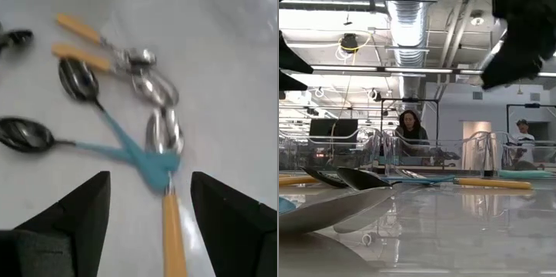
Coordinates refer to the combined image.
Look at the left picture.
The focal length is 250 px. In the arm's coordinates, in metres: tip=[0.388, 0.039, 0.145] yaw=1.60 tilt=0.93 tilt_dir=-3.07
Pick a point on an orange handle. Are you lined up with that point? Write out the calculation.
Orange handle: at (171, 231)
Spot straight below the gripper: (148, 243)
Error right in the image ≈ 0.021 m
Error up in the image ≈ 0.008 m
Image right, in the arm's axes = (cos(yaw), sin(yaw)) = (cos(1.60), sin(1.60)) = (-0.029, 1.000)
Image up, in the arm's axes = (-sin(yaw), cos(yaw)) = (-1.000, -0.029)
Move = error right × image right + error up × image up = 0.021 × (-0.029, 1.000) + 0.008 × (-1.000, -0.029) = (-0.009, 0.021) m
New position = tip + move = (0.388, 0.039) + (-0.009, 0.021) = (0.379, 0.060) m
Length of the move = √((-0.009)² + 0.021²) = 0.023 m
Lined up (within 0.02 m)? 0.023 ≥ 0.02, so no
